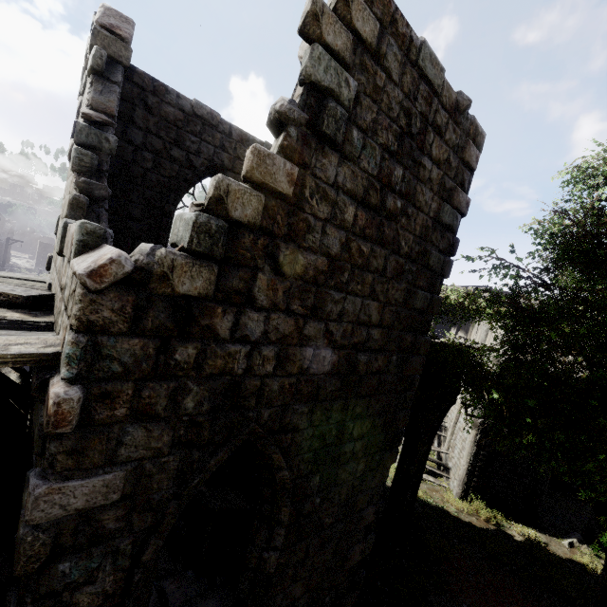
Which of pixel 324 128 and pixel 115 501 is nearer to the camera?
pixel 115 501

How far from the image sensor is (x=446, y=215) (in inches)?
220

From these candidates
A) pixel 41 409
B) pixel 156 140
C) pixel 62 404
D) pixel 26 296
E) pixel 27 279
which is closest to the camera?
pixel 62 404

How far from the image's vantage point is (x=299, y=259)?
3.71m

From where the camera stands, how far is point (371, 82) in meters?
3.84

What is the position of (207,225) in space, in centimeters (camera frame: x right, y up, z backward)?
(-89, 72, -280)

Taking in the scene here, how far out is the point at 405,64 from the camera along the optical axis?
4.17 meters

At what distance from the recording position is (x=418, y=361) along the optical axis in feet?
20.4

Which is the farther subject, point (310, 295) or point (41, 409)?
point (310, 295)

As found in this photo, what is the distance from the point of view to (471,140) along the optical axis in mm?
5750

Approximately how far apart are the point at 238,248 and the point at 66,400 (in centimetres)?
196

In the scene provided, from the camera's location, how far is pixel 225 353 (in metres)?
3.33

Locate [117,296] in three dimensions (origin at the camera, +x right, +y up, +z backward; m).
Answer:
(-1.57, 0.06, -2.55)

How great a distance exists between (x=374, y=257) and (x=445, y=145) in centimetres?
250

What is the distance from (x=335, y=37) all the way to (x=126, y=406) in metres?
4.35

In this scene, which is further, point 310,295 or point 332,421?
point 332,421

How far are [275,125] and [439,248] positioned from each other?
13.0 ft

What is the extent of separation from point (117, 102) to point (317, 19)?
13.6ft

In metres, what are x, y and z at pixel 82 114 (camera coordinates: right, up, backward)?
(-3.66, 3.13, -5.02)

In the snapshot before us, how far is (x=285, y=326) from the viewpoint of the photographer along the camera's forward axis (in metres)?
3.80

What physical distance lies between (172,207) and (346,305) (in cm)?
577

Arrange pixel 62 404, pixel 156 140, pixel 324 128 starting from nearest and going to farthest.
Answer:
pixel 62 404
pixel 324 128
pixel 156 140

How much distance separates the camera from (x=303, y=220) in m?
3.63
